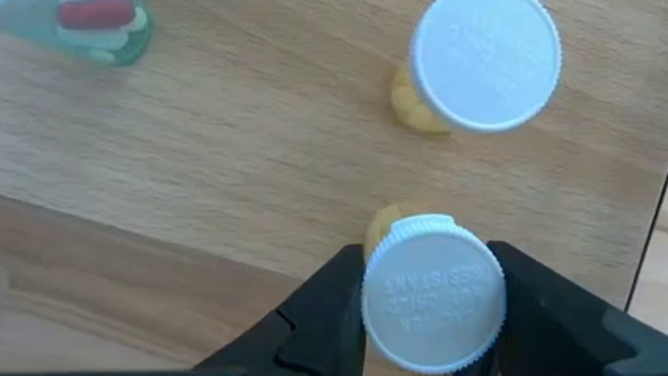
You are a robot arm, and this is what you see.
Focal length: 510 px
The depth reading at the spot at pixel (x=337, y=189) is 14.9 centimeters.
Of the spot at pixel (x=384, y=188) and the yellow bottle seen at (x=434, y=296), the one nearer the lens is the yellow bottle seen at (x=434, y=296).
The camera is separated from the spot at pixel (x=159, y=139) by 14.7 centimeters.
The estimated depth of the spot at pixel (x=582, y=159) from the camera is 14.8 centimeters.
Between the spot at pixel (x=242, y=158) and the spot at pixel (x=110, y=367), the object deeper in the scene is the spot at pixel (x=110, y=367).
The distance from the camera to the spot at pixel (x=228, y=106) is 14.7 centimeters.
